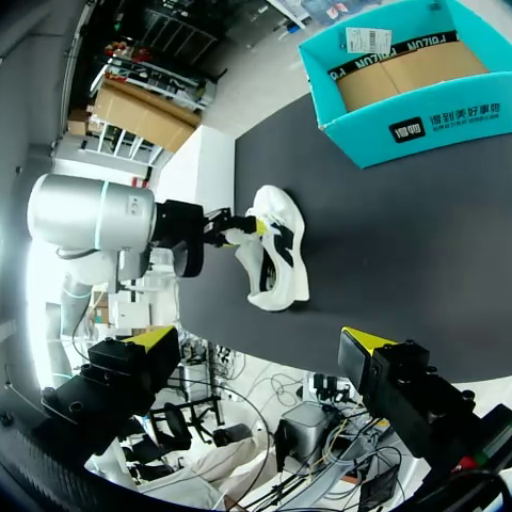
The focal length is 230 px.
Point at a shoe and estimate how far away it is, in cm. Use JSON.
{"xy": [267, 251], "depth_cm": 43.9}
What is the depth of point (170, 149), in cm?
349.4
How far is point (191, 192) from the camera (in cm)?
60.9
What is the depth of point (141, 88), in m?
2.355
